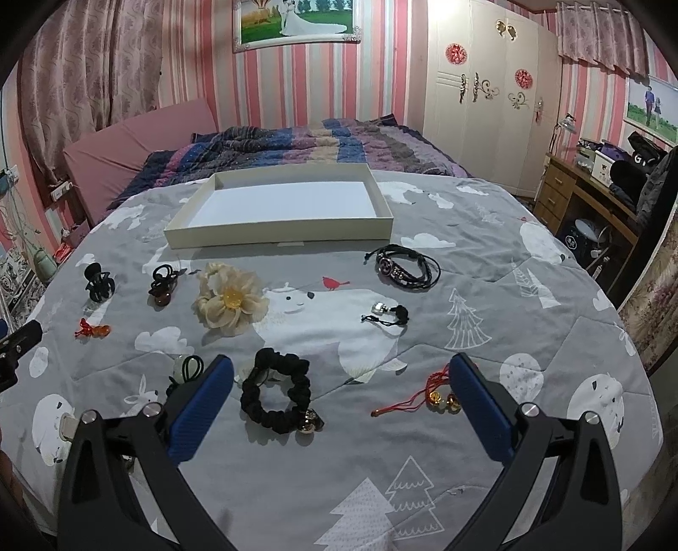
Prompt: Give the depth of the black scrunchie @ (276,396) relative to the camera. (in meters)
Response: Somewhere near 0.189 m.

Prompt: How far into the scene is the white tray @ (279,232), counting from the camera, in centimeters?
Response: About 33.4 cm from the camera.

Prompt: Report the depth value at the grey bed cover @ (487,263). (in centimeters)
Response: Approximately 31.7 cm.

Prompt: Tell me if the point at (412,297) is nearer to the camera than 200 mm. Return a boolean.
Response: false

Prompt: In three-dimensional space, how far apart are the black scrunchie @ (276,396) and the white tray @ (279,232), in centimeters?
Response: Approximately 21.4 cm.

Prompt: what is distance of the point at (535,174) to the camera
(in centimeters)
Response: Looks like 213.0 cm.

